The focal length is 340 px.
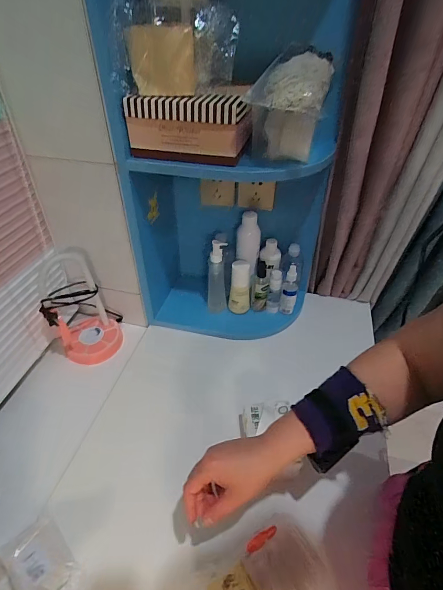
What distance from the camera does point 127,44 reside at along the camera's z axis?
503 millimetres

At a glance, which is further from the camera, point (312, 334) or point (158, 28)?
point (312, 334)

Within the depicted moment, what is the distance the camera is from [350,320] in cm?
93.3

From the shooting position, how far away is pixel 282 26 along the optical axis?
0.511 meters

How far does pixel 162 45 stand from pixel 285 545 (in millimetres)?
736

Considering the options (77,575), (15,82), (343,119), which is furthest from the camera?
(15,82)

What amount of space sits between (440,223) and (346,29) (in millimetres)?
403

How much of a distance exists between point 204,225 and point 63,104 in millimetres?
440

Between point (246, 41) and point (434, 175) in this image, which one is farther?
point (434, 175)

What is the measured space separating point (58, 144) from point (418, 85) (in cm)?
84.9

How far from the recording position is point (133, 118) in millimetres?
564

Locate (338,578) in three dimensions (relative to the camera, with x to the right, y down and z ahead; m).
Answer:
(0.164, 0.397, 0.483)

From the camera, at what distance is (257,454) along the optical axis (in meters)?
0.429

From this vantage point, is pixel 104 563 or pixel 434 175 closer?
pixel 104 563

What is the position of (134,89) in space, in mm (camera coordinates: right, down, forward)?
(-140, -330, 549)

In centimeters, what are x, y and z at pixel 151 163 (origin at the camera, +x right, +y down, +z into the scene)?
(-12.1, -22.7, 59.2)

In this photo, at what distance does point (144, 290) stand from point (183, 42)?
49.1cm

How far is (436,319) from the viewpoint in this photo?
0.393 m

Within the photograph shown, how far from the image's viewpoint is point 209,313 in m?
0.865

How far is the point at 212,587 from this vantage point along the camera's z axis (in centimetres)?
41.9

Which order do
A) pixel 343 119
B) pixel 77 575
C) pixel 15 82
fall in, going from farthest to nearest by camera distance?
1. pixel 15 82
2. pixel 343 119
3. pixel 77 575

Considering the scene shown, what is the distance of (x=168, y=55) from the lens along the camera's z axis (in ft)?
1.681

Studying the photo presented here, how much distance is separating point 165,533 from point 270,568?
6.57 inches
